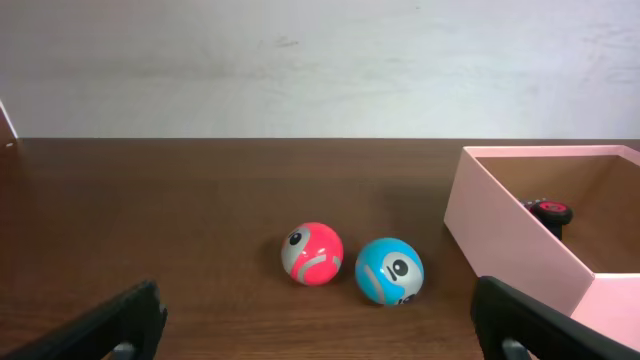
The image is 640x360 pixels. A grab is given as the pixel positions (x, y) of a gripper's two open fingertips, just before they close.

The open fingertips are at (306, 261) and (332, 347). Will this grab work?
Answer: No

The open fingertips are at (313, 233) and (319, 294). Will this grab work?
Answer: Yes

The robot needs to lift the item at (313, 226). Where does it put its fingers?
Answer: [[280, 241], [346, 284]]

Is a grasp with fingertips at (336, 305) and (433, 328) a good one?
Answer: No

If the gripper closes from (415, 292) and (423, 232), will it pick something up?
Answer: No

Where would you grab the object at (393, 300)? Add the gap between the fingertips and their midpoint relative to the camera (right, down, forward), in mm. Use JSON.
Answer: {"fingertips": [[345, 270], [431, 286]], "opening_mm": 76, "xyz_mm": [58, 87, 287]}

